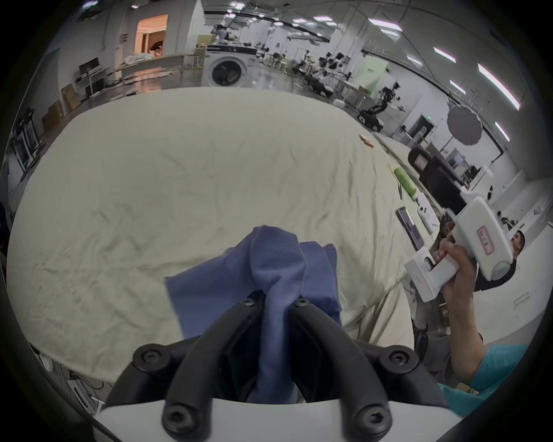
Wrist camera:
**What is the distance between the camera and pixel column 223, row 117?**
Close to 0.475 m.

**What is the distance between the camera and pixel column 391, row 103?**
Close to 2.722 m.

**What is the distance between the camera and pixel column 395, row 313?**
Close to 0.341 m.

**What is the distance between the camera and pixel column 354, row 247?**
Close to 0.340 m.

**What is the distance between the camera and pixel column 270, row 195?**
Close to 0.343 m.

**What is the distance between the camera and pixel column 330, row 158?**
Close to 0.508 m.

